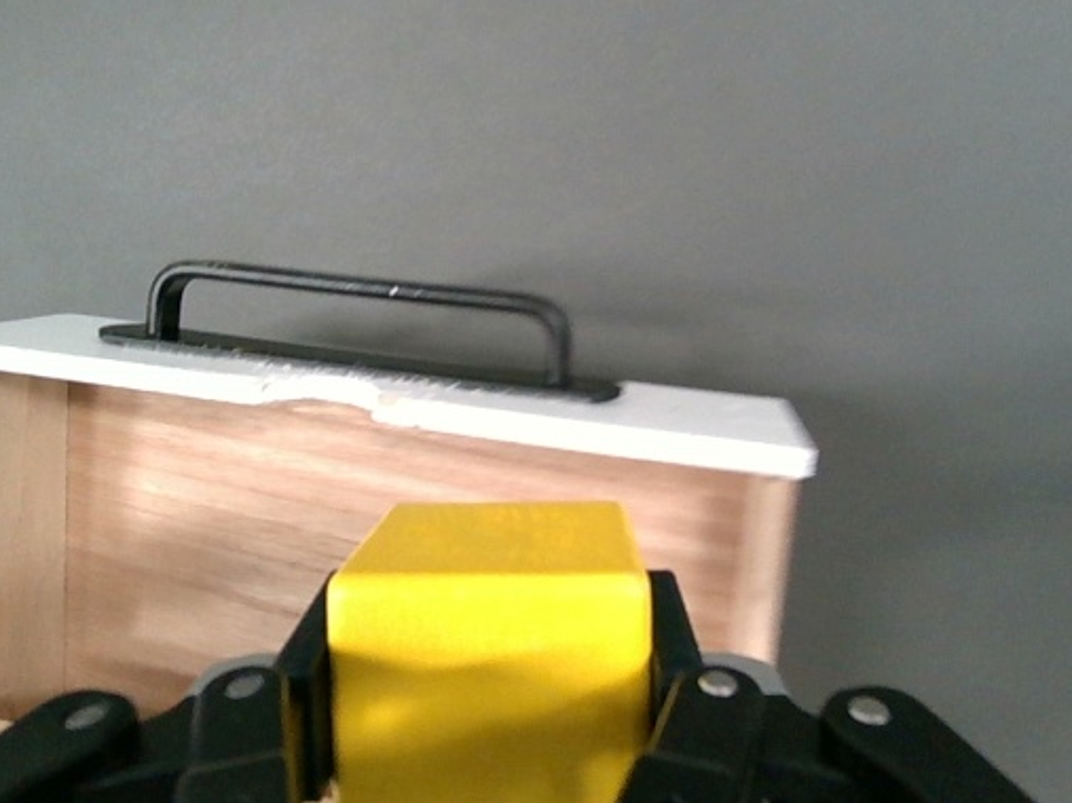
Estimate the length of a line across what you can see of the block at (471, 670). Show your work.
Real size ~ 4.7 cm
Opposite edges: (333, 670), (648, 670)
Size in pixels = 648 - 333 = 315 px
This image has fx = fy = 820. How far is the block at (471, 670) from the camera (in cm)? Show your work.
Distance = focal length * real size / size in pixels = 820 * 4.7 / 315 = 12.2 cm
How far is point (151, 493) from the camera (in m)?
0.354
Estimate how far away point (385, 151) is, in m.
0.439
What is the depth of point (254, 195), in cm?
45.4
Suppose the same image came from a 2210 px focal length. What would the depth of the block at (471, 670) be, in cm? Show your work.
Distance = focal length * real size / size in pixels = 2210 * 4.7 / 315 = 33.0 cm
